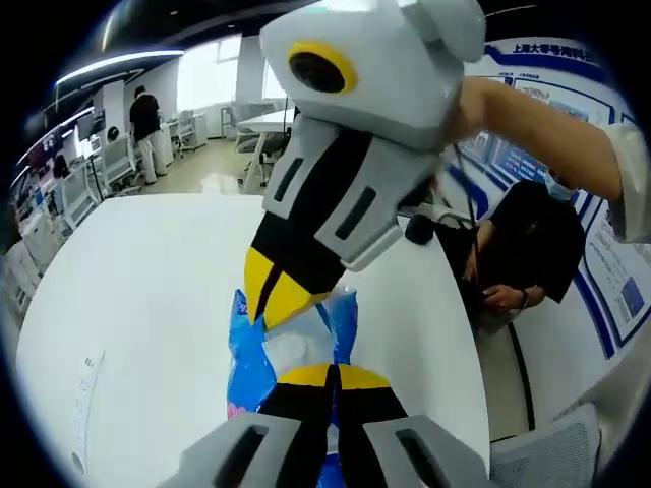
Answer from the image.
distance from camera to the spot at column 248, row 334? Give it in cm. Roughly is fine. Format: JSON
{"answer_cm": 12}
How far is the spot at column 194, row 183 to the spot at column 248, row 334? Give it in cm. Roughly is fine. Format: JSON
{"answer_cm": 270}
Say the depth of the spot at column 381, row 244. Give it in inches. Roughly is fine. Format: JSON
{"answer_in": 3}
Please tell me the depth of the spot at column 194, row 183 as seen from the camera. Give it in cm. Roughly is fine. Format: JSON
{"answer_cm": 202}
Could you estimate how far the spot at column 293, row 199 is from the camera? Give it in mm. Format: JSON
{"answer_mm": 101}
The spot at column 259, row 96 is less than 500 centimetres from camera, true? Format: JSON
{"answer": true}
